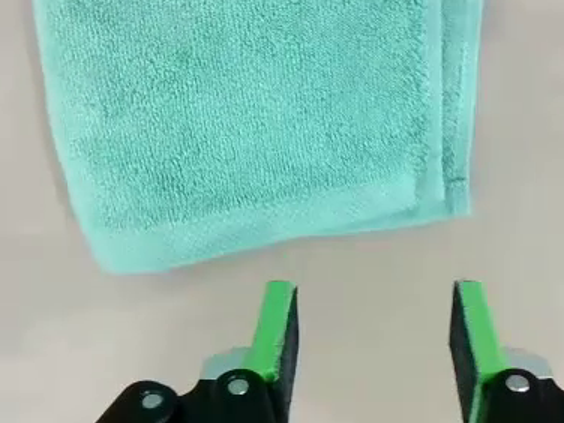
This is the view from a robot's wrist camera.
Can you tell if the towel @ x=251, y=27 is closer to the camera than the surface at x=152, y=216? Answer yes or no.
yes

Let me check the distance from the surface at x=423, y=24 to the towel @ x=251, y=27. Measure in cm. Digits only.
7

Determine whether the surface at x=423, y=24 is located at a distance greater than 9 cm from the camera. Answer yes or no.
yes

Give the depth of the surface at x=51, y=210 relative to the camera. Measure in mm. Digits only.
232

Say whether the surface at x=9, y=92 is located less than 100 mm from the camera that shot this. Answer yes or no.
no

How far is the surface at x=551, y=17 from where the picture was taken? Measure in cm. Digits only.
20

